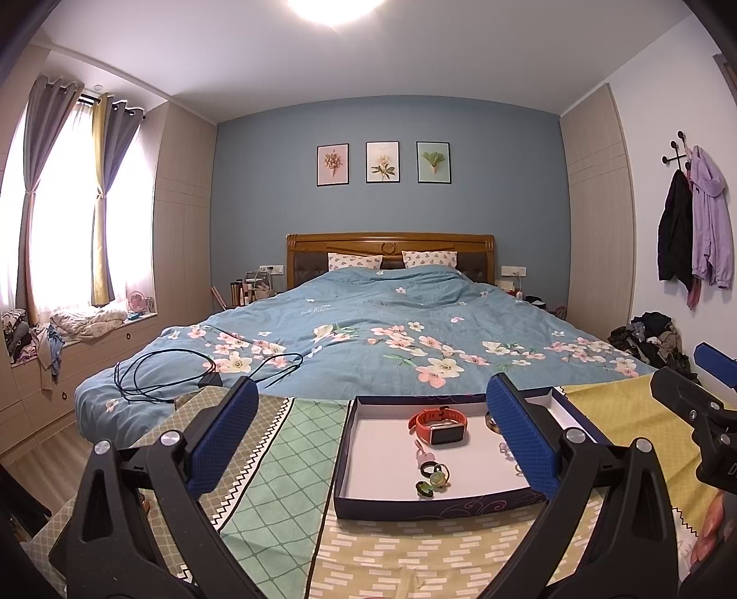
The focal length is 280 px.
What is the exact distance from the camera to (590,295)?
1.91 meters

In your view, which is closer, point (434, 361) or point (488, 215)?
point (434, 361)

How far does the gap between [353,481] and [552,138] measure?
3.12 m

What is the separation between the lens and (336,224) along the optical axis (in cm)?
243.2

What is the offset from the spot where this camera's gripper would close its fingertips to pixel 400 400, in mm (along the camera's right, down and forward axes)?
(39, 105, 235)

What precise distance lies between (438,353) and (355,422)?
1.513 ft

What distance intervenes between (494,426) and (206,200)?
305.1 centimetres

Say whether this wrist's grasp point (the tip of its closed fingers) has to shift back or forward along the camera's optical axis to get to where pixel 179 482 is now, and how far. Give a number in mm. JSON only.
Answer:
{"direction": "back", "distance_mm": 89}

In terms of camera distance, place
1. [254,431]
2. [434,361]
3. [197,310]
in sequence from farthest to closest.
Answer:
[197,310]
[434,361]
[254,431]

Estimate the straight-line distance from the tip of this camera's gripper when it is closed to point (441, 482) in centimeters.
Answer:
18.8

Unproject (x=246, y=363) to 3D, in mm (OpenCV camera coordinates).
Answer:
(-371, 196, 767)

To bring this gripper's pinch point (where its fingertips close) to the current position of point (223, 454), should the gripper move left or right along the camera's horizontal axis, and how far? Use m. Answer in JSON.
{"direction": "left", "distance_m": 0.045}

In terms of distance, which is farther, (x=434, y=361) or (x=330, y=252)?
(x=330, y=252)

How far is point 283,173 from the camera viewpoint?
2.41 meters

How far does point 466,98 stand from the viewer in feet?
6.94

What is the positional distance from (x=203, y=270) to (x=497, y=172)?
2971mm

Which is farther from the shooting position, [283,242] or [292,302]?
[283,242]

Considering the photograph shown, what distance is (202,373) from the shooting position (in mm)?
620

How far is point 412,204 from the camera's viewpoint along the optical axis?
2.34 meters

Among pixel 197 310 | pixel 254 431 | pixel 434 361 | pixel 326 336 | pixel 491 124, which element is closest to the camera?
pixel 254 431

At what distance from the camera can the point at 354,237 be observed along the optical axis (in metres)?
2.37

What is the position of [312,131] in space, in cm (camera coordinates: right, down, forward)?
(-56.5, -157.3, 232.3)

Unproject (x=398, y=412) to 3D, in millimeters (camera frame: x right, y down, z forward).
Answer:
(36, 155, 359)

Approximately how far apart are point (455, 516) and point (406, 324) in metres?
0.84

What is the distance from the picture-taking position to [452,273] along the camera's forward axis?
6.613ft

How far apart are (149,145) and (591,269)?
3.99 meters

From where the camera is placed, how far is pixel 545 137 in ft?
6.81
